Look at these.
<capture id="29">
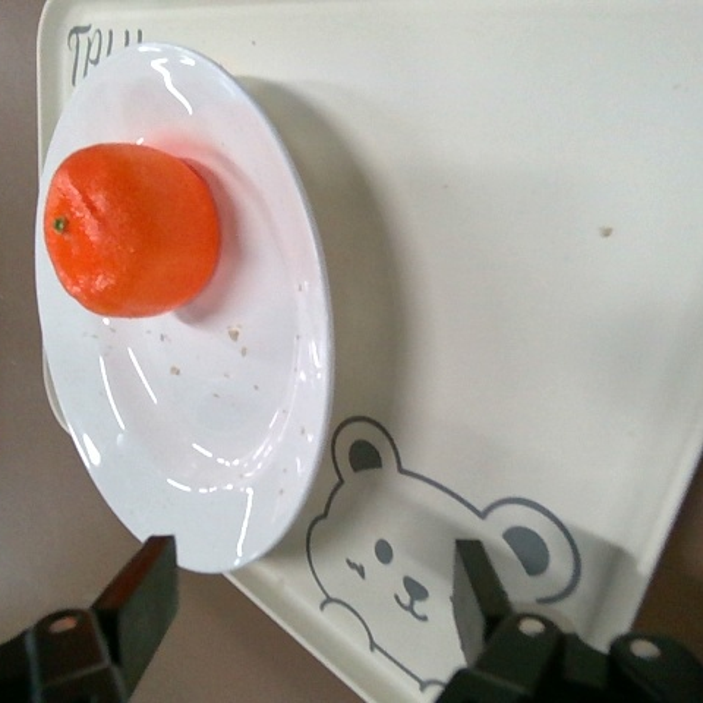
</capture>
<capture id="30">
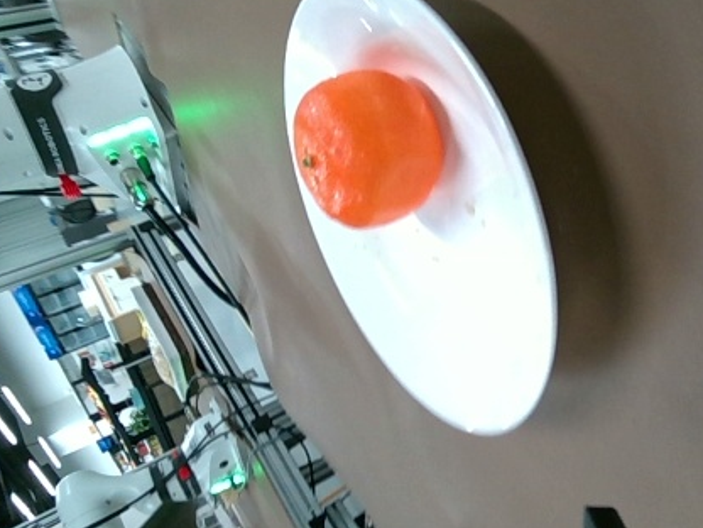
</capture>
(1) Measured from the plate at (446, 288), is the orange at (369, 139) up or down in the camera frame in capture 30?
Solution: Up.
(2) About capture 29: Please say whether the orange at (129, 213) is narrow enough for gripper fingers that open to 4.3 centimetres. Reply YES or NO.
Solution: NO.
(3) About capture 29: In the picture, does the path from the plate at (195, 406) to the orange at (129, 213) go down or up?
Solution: Up.
